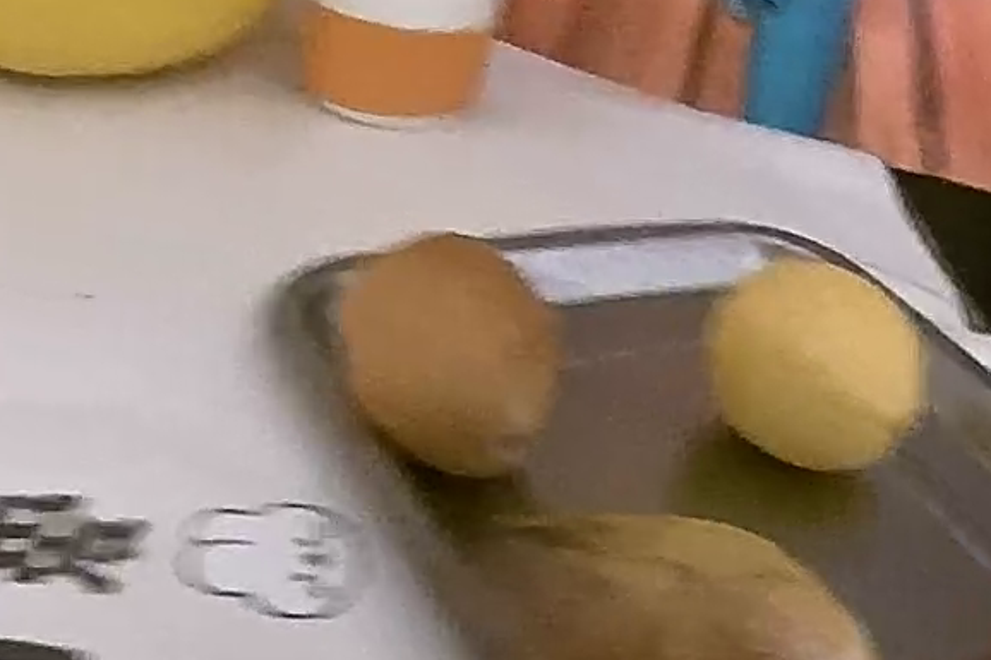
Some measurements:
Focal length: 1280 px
Would rotating the camera to the left push the lemon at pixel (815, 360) further from the centre of view?

Yes

In a mirror-image copy of the picture, is the lemon farther right than the brown oval fruit at pixel (453, 352)?

No

Should the operator aim the camera further left or right to frame the metal tray at pixel (986, 515) in the middle?

Right

